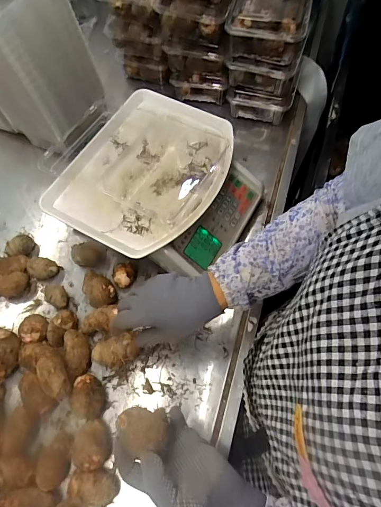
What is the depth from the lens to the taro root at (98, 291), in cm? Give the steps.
Edges: (94, 270), (94, 308)
Physical size across the view ≈ 6.2 cm
Apparent size = 308 - 270 = 38 px
Focal length ≈ 350 px
Depth = focal length × physical size / apparent size = 350 × 6.2 / 38 = 57.1 cm
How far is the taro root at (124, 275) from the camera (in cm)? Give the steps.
Edges: (124, 262), (124, 289)
Physical size across the view ≈ 4.6 cm
Apparent size = 289 - 262 = 27 px
Depth = focal length × physical size / apparent size = 350 × 4.6 / 27 = 59.6 cm
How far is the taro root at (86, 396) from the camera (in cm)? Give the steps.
Edges: (88, 373), (88, 419)
Physical size across the view ≈ 6.7 cm
Apparent size = 419 - 373 = 46 px
Depth = focal length × physical size / apparent size = 350 × 6.7 / 46 = 51.0 cm
